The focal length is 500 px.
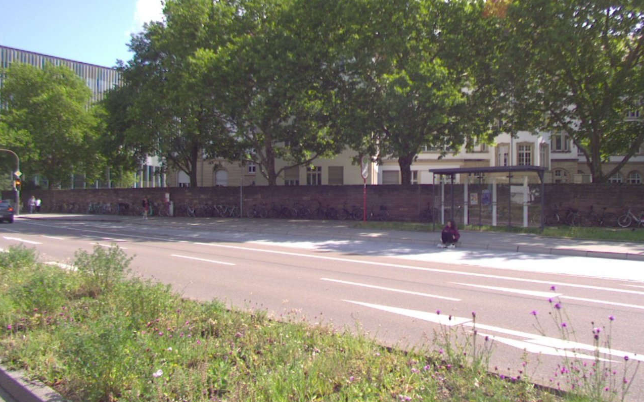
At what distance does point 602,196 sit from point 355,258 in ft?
58.8

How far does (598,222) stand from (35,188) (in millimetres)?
54760

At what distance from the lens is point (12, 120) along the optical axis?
5266cm

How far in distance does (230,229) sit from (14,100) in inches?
1751

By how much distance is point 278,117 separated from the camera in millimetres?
28329

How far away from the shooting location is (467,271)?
11.2 meters

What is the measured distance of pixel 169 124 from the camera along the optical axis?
115 ft

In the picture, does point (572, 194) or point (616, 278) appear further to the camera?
point (572, 194)

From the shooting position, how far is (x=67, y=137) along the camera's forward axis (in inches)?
2046

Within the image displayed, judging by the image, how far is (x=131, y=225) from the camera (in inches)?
1352

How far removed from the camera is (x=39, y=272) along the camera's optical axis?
28.6 feet

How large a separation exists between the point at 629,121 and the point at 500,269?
21178 millimetres

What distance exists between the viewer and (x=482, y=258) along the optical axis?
13.9 meters

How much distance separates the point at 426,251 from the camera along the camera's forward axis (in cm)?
1589

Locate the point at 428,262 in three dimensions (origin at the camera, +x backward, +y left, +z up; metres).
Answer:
(-13.25, -2.83, -1.60)

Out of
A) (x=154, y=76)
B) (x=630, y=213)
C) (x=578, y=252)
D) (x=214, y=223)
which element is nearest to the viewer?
(x=578, y=252)

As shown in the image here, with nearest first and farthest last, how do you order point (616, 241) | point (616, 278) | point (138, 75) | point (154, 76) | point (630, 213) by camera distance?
point (616, 278) < point (616, 241) < point (630, 213) < point (154, 76) < point (138, 75)

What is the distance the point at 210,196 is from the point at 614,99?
27.1 meters

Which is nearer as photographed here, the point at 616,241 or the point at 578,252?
the point at 578,252

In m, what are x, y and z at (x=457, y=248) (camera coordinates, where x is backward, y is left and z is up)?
(-16.43, -4.47, -1.51)

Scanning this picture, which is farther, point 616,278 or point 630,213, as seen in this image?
point 630,213

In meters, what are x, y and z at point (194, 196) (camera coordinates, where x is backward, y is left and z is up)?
(-38.94, 9.58, 0.32)

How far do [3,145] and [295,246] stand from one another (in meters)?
41.3
